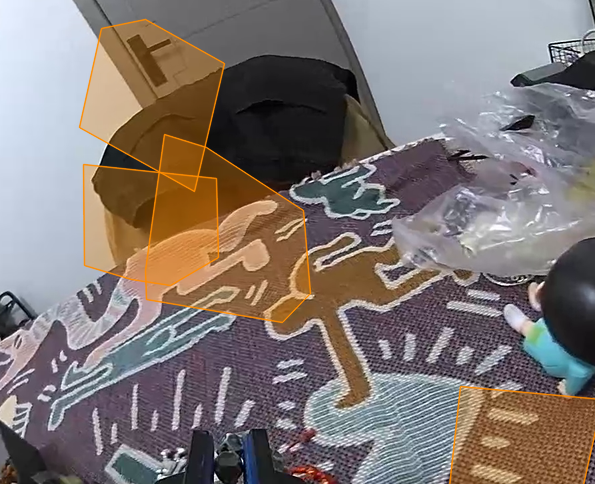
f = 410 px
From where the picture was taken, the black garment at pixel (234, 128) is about 0.688 m away.
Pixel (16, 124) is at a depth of 1.397 m.
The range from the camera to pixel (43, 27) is 1.272 m.
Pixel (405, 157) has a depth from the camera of 0.483 m.
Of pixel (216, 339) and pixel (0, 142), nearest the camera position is pixel (216, 339).
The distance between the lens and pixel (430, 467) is 0.193 m.
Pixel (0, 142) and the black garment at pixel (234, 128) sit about 1.359 m from each other.
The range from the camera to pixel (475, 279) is 0.303 m.
